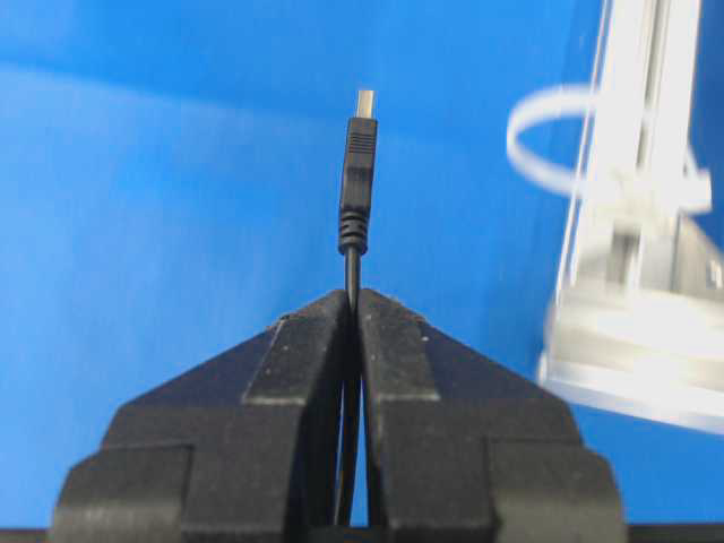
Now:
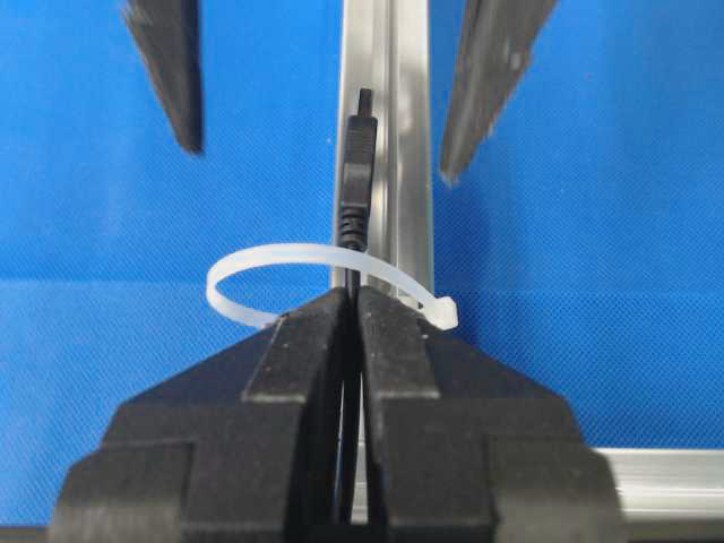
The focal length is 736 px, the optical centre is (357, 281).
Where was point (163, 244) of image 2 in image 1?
[419, 103]
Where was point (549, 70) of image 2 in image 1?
out of view
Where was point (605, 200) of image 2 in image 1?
out of view
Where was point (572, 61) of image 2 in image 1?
out of view
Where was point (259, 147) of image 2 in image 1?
[516, 29]
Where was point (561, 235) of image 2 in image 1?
out of view
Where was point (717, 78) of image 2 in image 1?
out of view
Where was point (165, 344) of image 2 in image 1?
[414, 188]
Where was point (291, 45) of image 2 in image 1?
out of view
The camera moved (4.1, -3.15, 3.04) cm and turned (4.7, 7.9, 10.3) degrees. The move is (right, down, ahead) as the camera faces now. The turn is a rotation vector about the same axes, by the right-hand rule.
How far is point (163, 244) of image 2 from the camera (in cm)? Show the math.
Same point in image 1: (419, 103)
Lens distortion: small
Without the rotation = (419, 103) rotated by (-4.7, -7.9, -10.3) degrees = (291, 166)
Parallax in x = 291 - 163 = 128 px
Pixels from centre = 291 - 357 = -66 px
Depth = (focal length × move right - pixels from centre × move ahead) / parallax = (736 × 4.1 - (-66) × 3.04) / 128 = (3017.6 - (-200.64)) / 128 = 3218.24 / 128 = 25.1 cm
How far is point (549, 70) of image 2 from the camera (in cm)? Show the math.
Same point in image 1: out of view, so can't triangulate
Depth ≈ 28.0 cm
